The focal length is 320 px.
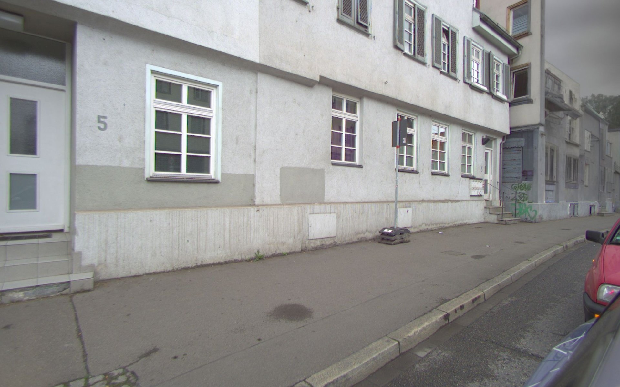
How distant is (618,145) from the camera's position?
16957 millimetres

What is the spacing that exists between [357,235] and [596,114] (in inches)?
627

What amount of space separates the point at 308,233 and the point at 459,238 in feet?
14.4

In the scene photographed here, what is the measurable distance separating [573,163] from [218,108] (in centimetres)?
1682

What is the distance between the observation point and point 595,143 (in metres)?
15.7

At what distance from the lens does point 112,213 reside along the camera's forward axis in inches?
175

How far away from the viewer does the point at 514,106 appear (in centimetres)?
1398

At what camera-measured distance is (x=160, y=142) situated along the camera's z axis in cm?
507

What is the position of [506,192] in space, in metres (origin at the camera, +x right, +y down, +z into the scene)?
(8.97, 0.12, 14.32)

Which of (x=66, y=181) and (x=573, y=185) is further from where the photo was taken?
(x=573, y=185)

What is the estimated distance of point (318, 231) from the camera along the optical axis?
6.91 metres

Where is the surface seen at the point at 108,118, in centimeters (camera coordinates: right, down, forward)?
(-280, -97, 455)

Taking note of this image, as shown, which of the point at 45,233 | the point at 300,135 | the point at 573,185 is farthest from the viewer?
the point at 573,185

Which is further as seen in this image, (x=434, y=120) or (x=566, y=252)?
(x=434, y=120)

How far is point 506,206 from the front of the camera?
46.8 feet

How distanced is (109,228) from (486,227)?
35.4 ft

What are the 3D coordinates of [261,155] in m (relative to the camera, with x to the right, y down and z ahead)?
(-0.84, -0.63, 6.11)

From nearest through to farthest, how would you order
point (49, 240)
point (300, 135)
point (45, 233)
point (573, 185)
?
point (49, 240), point (45, 233), point (300, 135), point (573, 185)

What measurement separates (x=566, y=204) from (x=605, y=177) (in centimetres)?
498

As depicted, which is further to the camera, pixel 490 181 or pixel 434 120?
pixel 490 181

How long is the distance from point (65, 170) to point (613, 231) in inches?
288

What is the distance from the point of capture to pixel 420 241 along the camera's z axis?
791 cm

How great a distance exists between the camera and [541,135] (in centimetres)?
1320
